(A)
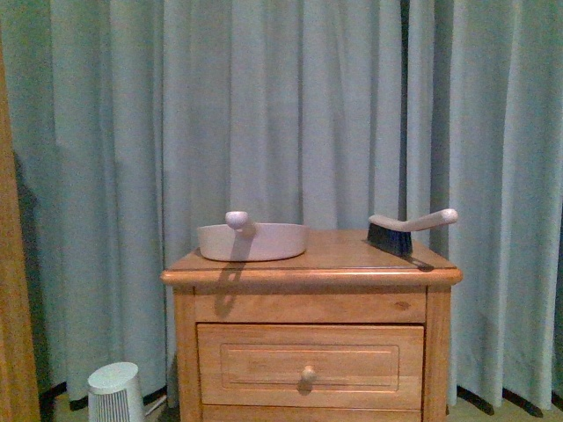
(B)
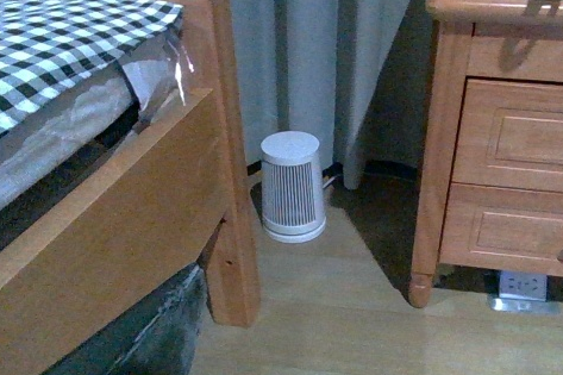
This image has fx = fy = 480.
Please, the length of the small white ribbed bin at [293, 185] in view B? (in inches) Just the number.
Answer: 8.5
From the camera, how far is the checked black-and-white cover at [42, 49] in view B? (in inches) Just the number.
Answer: 12.6
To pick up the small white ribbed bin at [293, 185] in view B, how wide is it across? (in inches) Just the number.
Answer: 4.5
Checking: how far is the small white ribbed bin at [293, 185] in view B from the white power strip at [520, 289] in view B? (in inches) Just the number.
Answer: 17.2
